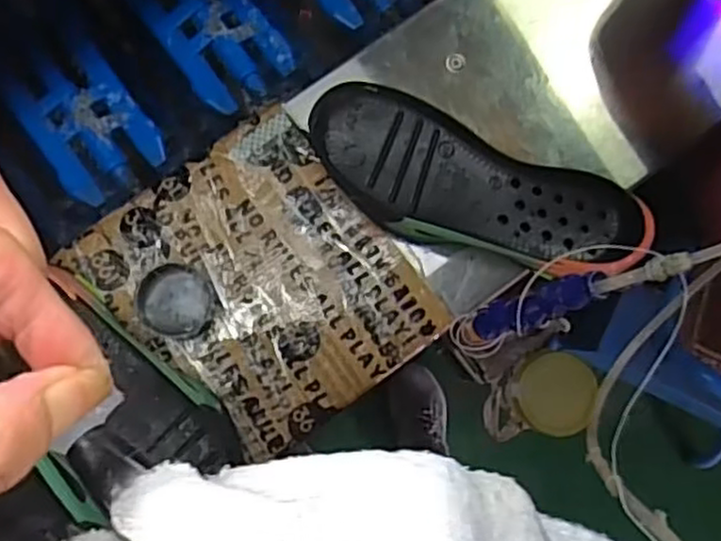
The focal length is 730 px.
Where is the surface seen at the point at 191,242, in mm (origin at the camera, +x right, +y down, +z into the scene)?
(-140, -23, 604)

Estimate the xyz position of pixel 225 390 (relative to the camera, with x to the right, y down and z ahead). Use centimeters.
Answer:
(-11.0, 9.8, 59.3)

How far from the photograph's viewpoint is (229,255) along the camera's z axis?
23.78 inches

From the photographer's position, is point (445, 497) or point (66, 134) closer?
point (445, 497)

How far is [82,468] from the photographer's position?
208 mm

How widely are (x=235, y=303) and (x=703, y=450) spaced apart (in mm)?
1059

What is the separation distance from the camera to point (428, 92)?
63.5cm

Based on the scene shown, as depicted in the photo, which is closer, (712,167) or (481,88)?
(481,88)

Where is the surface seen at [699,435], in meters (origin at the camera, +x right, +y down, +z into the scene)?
(0.615, 0.300, 1.311)

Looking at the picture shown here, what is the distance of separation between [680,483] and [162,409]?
1.14 metres

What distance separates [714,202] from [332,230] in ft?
1.57

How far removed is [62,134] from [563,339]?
0.86 meters

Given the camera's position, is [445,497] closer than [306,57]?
Yes

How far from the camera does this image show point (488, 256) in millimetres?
618

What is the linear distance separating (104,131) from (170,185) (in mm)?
89

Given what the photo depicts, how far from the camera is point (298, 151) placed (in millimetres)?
618

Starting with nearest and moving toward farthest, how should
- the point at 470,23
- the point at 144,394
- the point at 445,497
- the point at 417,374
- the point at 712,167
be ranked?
1. the point at 445,497
2. the point at 144,394
3. the point at 470,23
4. the point at 712,167
5. the point at 417,374

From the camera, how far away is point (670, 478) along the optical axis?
4.505 feet

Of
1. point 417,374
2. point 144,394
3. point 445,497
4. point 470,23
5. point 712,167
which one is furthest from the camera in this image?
point 417,374

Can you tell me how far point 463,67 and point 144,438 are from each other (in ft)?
1.34

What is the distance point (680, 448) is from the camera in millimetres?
1340

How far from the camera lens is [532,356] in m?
0.66

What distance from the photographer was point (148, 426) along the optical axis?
1.874 feet
